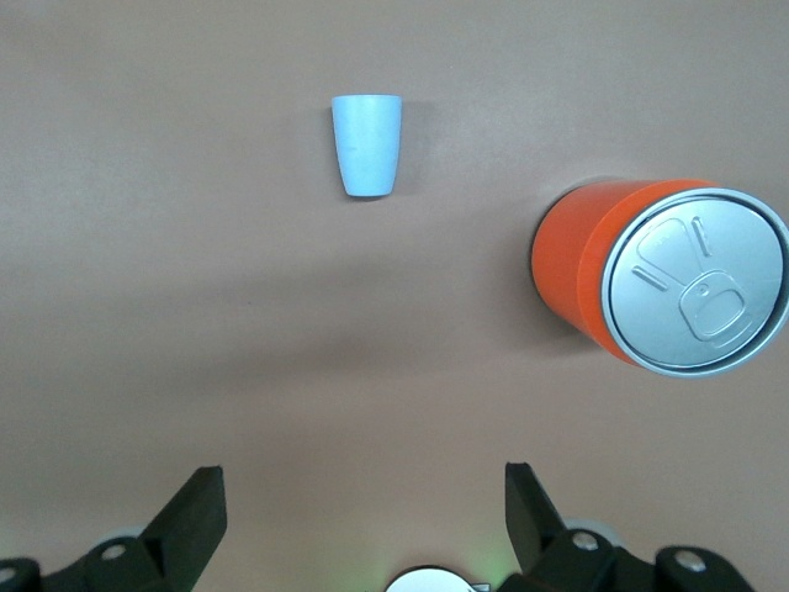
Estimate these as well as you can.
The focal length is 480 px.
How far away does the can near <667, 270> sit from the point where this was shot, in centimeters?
Close to 39.1cm.

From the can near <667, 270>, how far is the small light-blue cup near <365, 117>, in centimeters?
~32.5cm

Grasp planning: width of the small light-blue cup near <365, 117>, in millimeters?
68mm

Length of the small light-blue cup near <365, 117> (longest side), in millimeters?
Looks like 107mm.

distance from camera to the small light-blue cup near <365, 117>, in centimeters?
Roughly 50.0cm.

